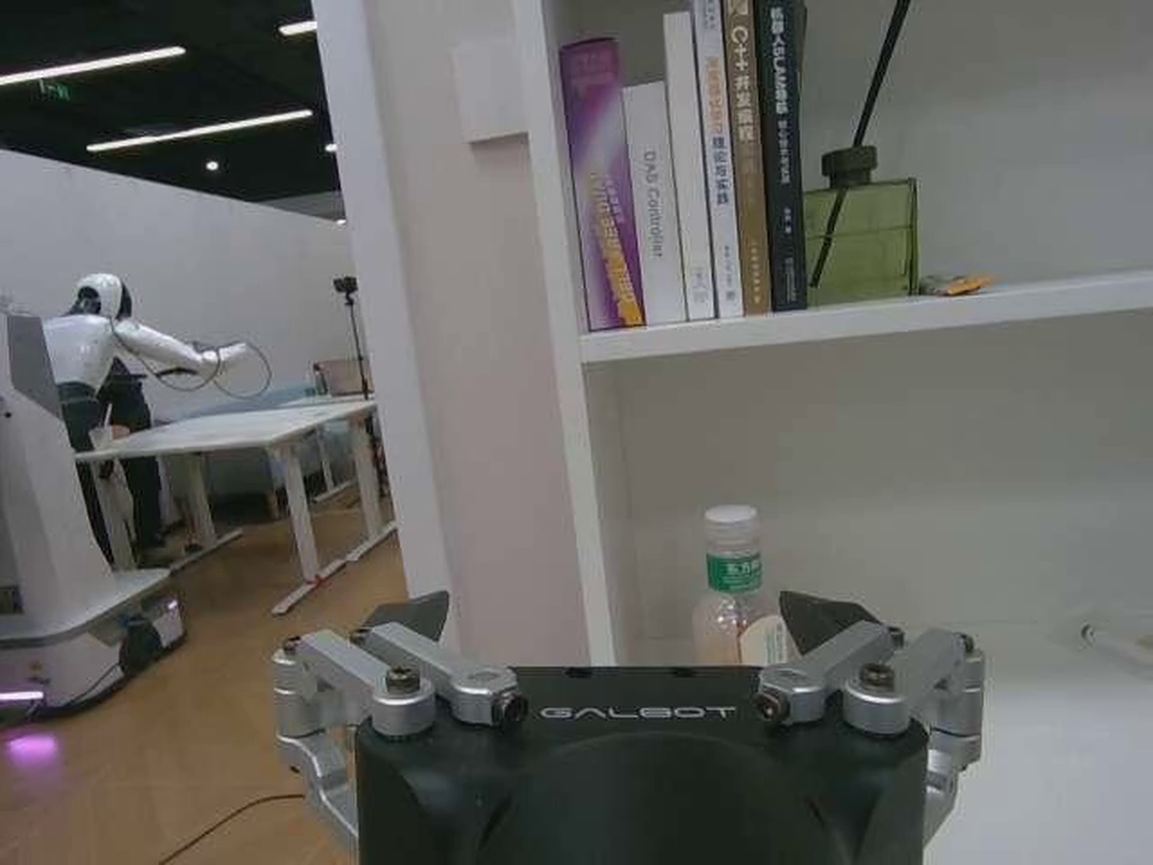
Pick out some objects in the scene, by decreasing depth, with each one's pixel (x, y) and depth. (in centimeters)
white table: [278, 431]; 308.5 cm
white robot: [72, 628]; 225.6 cm
green glass bottle: [862, 238]; 55.5 cm
clear plastic bottle: [735, 622]; 51.9 cm
purple book: [590, 71]; 50.3 cm
white book: [645, 107]; 50.1 cm
black book: [779, 209]; 49.9 cm
brown book: [757, 181]; 49.7 cm
white book: [681, 65]; 48.8 cm
white book: [705, 49]; 48.4 cm

